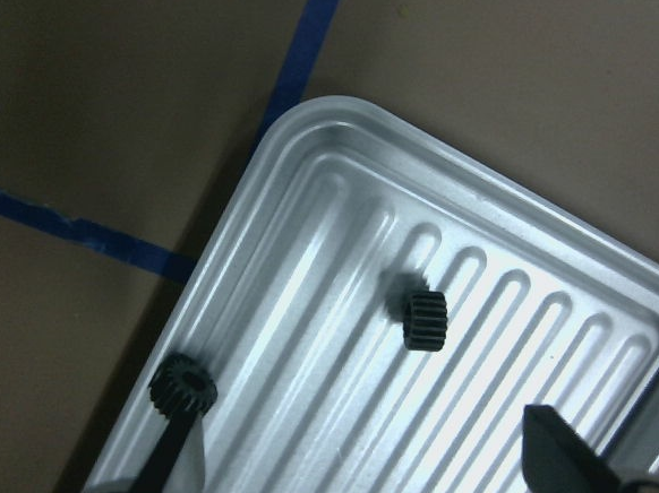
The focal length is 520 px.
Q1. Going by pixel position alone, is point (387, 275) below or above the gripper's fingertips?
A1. above

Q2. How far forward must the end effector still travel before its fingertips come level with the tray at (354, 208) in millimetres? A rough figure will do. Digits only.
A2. 35

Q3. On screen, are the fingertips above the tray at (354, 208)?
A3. no

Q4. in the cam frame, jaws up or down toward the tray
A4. up

